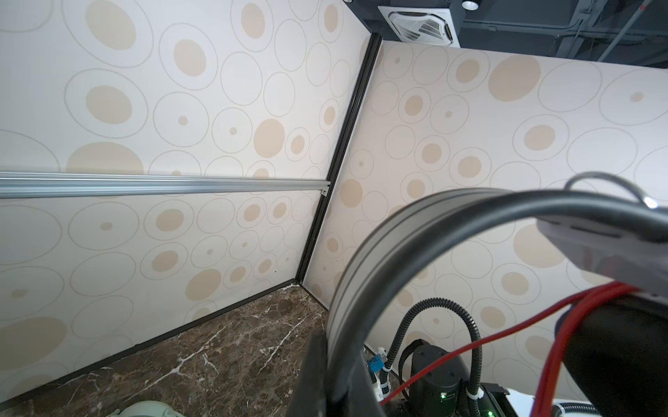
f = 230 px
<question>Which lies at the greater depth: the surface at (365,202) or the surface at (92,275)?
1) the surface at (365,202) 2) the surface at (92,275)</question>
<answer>1</answer>
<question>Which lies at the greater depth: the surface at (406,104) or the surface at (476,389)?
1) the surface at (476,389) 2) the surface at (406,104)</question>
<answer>2</answer>
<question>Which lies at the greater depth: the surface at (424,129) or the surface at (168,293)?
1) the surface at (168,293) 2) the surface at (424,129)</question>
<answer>2</answer>
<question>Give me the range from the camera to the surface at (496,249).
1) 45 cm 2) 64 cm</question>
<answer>2</answer>
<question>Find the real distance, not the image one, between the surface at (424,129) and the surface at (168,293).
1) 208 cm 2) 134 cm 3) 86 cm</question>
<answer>3</answer>
